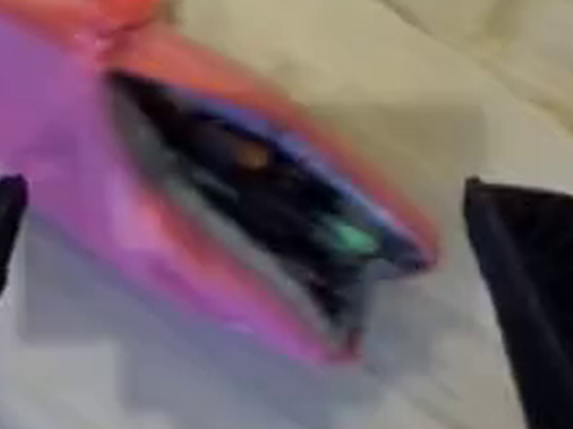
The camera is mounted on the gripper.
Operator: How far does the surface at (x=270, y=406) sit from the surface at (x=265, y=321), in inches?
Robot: 3.6
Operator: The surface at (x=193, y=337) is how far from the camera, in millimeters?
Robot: 415
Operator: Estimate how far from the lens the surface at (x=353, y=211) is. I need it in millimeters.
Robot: 348
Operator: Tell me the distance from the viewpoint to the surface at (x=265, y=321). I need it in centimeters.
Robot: 34.2
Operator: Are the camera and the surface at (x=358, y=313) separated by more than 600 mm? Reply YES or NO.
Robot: NO
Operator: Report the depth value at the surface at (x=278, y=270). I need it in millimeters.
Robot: 348
